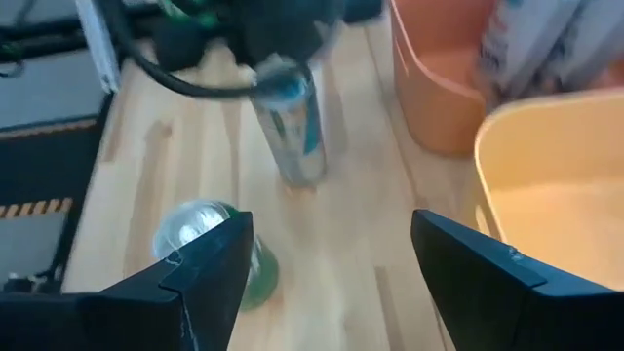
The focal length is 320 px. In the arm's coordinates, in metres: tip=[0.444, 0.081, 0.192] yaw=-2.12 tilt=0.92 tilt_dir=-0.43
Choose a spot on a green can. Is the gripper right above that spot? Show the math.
Green can: at (261, 280)
Spot straight below the gripper: (357, 314)
Offset right in the picture ≈ -0.073 m
Offset up in the picture ≈ 0.020 m
Picture right, in the arm's axes = (cos(yaw), sin(yaw)) = (cos(-2.12), sin(-2.12)) = (-0.522, -0.853)
Picture up, in the arm's axes = (-sin(yaw), cos(yaw)) = (0.853, -0.522)
Move = offset right * picture right + offset up * picture up = -0.073 * (-0.522, -0.853) + 0.020 * (0.853, -0.522) = (0.055, 0.052) m
New position = tip + move = (0.444, 0.081) + (0.055, 0.052) = (0.499, 0.133) m
Length of the move = sqrt(0.055^2 + 0.052^2) = 0.076 m
Lined up (within 0.02 m)? 0.076 >= 0.02, so no
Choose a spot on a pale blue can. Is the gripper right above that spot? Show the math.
Pale blue can: at (292, 132)
Spot straight below the gripper: (357, 314)
Offset right in the picture ≈ -0.043 m
Offset up in the picture ≈ 0.134 m
Picture right, in the arm's axes = (cos(yaw), sin(yaw)) = (cos(-2.12), sin(-2.12)) = (-0.522, -0.853)
Picture up, in the arm's axes = (-sin(yaw), cos(yaw)) = (0.853, -0.522)
Move = offset right * picture right + offset up * picture up = -0.043 * (-0.522, -0.853) + 0.134 * (0.853, -0.522) = (0.137, -0.033) m
New position = tip + move = (0.444, 0.081) + (0.137, -0.033) = (0.581, 0.048) m
Length of the move = sqrt(0.137^2 + (-0.033)^2) = 0.141 m
Lined up (within 0.02 m)? 0.141 >= 0.02, so no
